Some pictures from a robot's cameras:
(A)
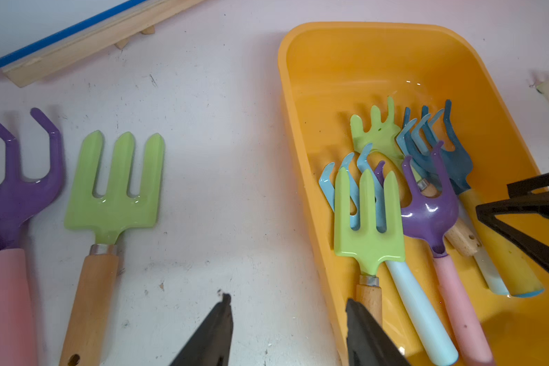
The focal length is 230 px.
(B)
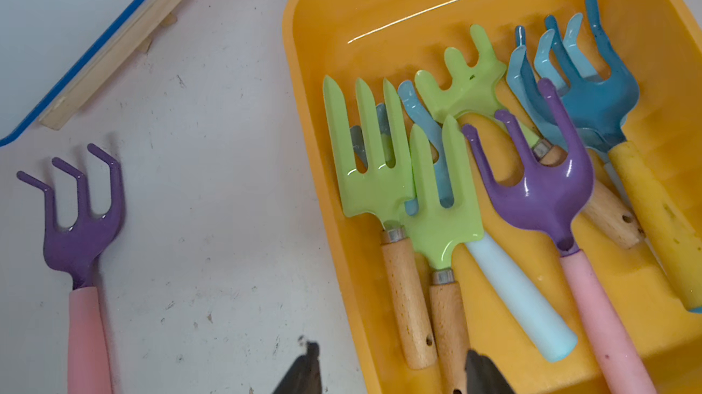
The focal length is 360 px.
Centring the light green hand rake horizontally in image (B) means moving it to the left.
